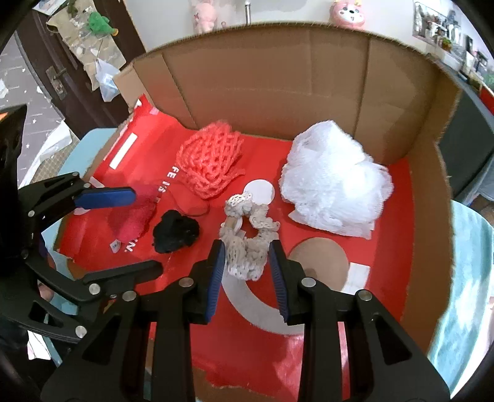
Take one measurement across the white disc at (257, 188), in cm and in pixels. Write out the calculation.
True span ≈ 3.1 cm
Edge pixels: (249, 182), (272, 200)
Span in the image = √((272 - 249)² + (200 - 182)²) = 29 px
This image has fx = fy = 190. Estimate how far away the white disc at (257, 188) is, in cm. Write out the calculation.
Distance from the camera = focal length · true span / span in the image = 190 · 3.1 / 29 = 20.3 cm
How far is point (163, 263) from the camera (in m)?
0.171
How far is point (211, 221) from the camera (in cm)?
18.4
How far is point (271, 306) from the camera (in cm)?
13.5
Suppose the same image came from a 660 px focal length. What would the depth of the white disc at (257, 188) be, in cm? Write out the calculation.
Distance from the camera = focal length · true span / span in the image = 660 · 3.1 / 29 = 70.6 cm
